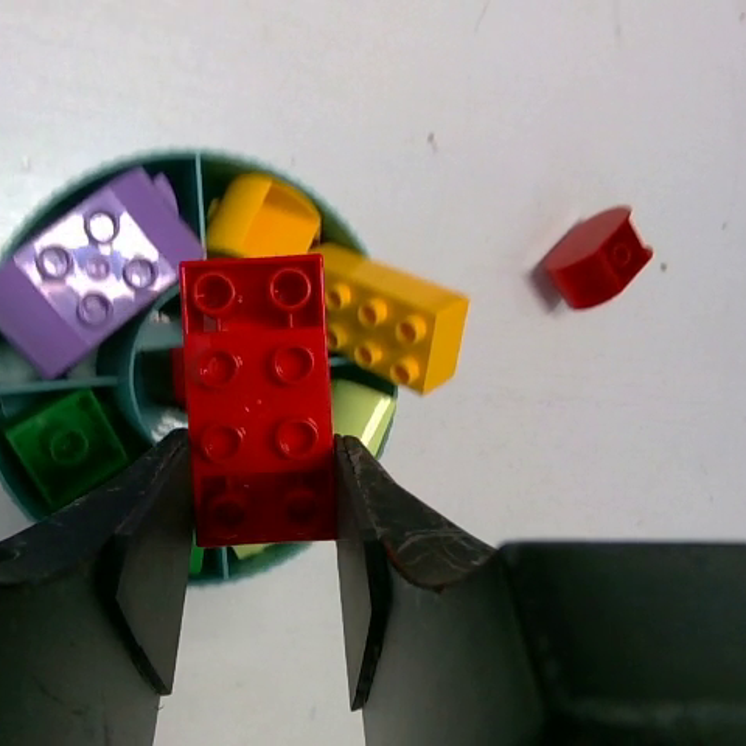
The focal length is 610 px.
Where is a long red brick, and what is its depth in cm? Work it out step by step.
Location: (258, 395)
Edges: (249, 258), (265, 542)
Span in pixels = sqrt((265 - 249)^2 + (542 - 258)^2) = 284 px
True span: about 6.2 cm
Distance = focal length * true span / span in pixels = 610 * 6.2 / 284 = 13.3 cm
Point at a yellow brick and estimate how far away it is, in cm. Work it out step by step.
Location: (393, 322)
Edges: (362, 367), (399, 271)
Span in pixels = sqrt((399 - 362)^2 + (367 - 271)^2) = 103 px
True span: about 3.5 cm
Distance = focal length * true span / span in pixels = 610 * 3.5 / 103 = 20.7 cm
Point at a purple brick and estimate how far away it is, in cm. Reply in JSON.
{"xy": [90, 271], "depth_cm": 16.6}
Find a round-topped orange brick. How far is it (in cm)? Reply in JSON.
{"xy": [261, 213], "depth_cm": 21.9}
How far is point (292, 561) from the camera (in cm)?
32.6
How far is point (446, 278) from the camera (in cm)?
35.7
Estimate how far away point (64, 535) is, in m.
0.084
